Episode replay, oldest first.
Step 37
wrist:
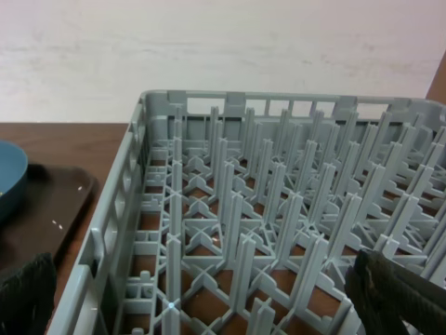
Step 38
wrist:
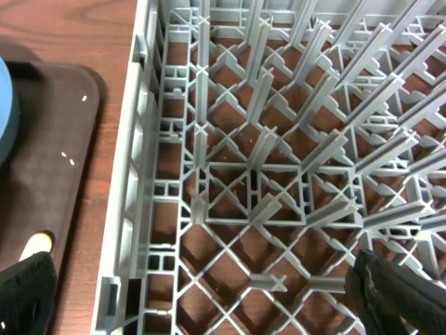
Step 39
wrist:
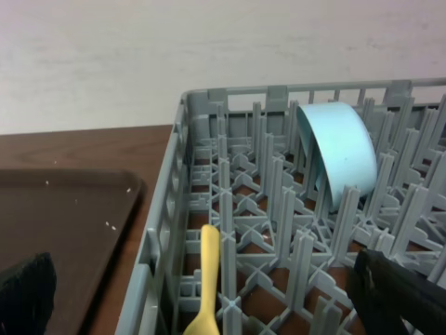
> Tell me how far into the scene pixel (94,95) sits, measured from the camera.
57.0 centimetres
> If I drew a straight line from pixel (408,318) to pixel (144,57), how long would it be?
55.7 centimetres
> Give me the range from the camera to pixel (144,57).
54.0 centimetres
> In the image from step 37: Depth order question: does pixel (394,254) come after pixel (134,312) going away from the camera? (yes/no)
yes
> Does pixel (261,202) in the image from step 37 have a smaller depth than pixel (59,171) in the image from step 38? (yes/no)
no
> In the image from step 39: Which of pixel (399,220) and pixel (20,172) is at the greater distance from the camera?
pixel (20,172)
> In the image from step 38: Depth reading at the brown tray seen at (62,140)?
30.6 centimetres
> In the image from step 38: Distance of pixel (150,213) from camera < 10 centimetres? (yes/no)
no
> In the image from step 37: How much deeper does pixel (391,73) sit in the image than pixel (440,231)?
30.5 centimetres
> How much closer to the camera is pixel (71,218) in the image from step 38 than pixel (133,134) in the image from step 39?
30.5 centimetres
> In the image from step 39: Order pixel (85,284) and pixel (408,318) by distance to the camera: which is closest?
pixel (408,318)
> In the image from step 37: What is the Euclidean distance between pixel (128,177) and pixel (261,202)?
17.5 centimetres
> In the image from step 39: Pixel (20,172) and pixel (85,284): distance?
27.0 centimetres
